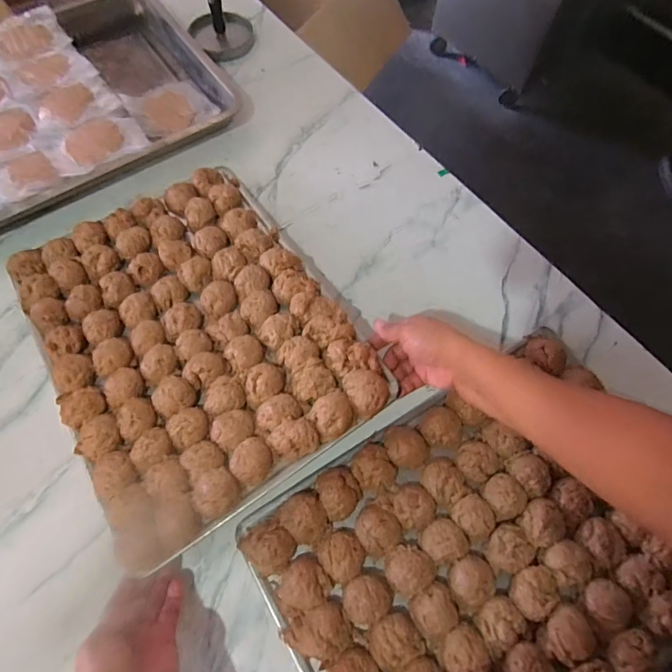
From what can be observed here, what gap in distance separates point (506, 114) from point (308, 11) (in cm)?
96.1

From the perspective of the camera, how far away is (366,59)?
1.11m

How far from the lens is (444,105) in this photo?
6.280 feet

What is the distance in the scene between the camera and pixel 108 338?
1.761ft

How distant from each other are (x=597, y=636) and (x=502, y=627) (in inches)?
3.64

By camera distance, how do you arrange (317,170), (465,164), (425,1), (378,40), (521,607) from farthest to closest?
(465,164) → (425,1) → (378,40) → (317,170) → (521,607)

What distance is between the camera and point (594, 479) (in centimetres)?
33.3

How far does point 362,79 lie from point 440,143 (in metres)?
1.04

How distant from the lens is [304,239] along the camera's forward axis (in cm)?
64.0

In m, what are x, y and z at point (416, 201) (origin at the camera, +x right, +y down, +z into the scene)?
(0.121, -0.203, 0.663)

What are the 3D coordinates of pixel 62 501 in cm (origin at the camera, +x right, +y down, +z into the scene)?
(-29.7, 18.0, 48.6)

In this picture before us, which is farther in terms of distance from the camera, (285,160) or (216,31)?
(216,31)

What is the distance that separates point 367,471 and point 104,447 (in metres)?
0.29

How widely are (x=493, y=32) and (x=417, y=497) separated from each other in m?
1.75

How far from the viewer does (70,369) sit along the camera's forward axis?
0.52 metres

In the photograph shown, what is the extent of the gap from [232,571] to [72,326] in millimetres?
337

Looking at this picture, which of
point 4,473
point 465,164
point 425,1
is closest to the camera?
point 4,473

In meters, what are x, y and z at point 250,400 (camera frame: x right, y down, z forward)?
(-0.094, 0.071, 0.491)

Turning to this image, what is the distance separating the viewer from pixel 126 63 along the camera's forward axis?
0.78 meters

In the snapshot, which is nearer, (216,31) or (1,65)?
(1,65)

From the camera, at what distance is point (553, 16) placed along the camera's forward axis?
1.39 meters

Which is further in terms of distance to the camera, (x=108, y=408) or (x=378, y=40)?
(x=378, y=40)

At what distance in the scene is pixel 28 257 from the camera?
58.2 cm
